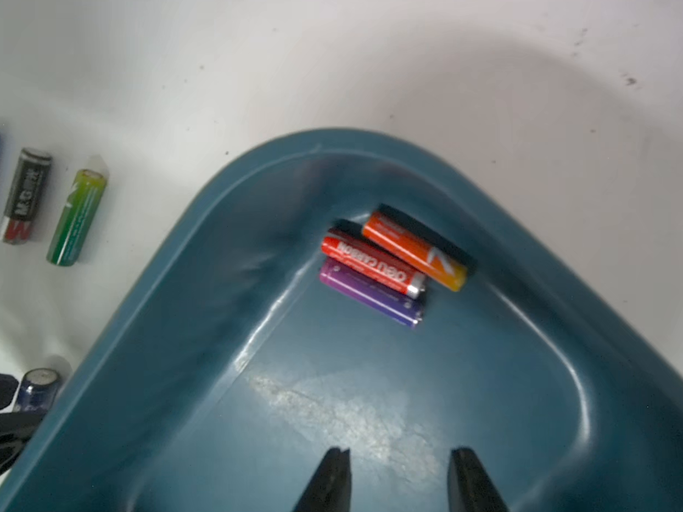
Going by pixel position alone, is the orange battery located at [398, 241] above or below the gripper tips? above
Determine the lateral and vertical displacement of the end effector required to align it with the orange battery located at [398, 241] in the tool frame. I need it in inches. 0.1 right, 1.2 up
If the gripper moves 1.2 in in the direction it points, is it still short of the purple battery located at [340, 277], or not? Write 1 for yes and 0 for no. 1
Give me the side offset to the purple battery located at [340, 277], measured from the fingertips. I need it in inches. 0.8 left
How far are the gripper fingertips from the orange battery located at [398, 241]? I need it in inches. 2.8
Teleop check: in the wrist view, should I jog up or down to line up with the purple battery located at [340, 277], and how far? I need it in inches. 0.7 up
